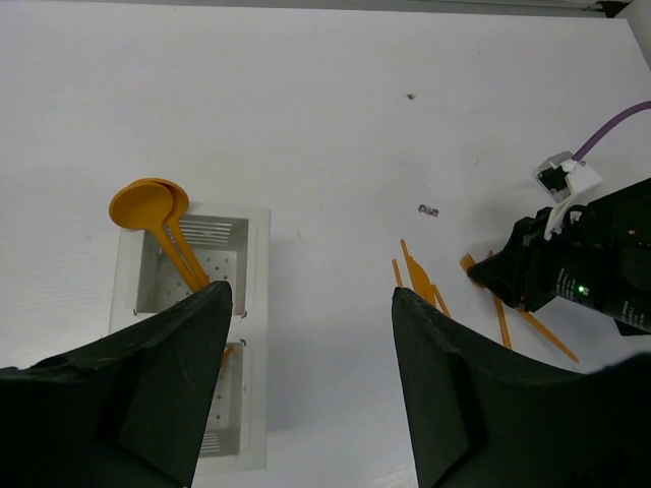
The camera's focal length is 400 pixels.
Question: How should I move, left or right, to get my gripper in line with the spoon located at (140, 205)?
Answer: left

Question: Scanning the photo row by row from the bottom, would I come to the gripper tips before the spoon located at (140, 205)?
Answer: yes

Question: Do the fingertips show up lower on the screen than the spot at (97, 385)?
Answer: no

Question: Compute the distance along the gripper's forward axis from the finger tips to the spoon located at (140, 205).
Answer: 11 cm

